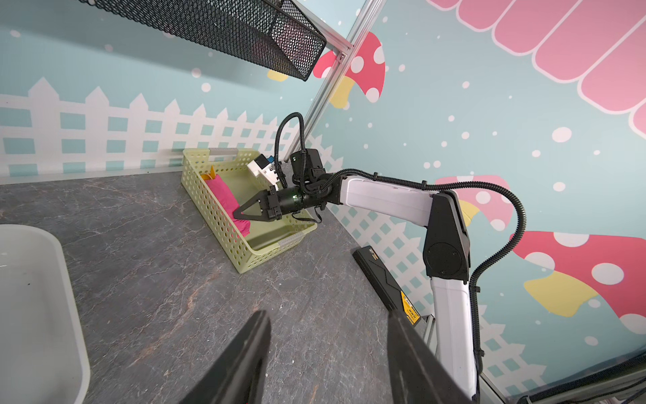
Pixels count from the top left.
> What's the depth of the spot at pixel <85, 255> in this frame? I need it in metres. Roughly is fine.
0.35
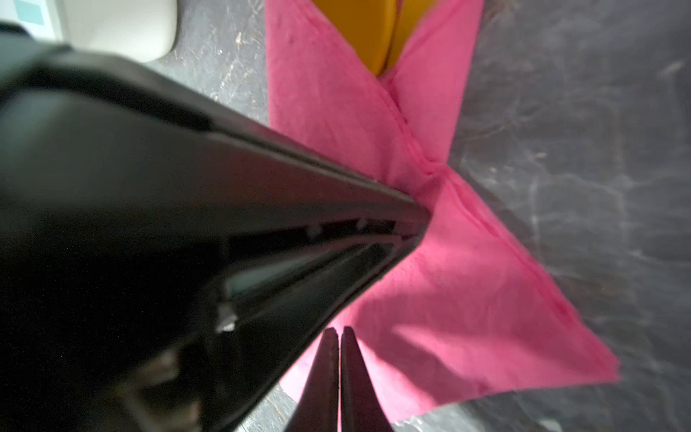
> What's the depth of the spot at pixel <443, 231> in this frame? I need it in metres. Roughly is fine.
0.07
